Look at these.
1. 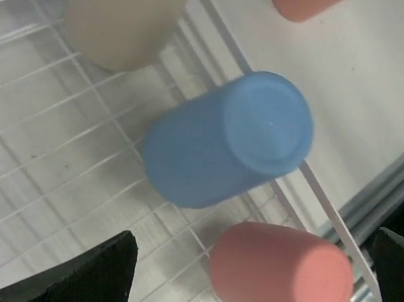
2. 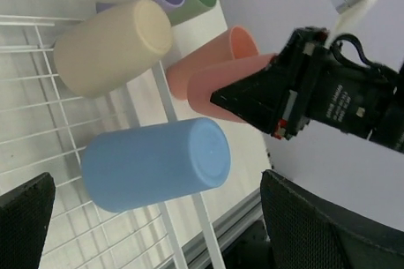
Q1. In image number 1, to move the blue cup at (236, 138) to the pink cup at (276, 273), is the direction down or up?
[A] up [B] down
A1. [B] down

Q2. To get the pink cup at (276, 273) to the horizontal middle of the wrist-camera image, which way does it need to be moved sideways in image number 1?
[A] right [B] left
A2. [B] left

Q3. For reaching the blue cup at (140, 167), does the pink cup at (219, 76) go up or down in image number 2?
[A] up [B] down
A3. [B] down

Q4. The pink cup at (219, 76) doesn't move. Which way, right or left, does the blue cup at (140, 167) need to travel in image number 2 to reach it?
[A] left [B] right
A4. [B] right

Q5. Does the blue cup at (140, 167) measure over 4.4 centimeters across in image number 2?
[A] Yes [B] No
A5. [A] Yes

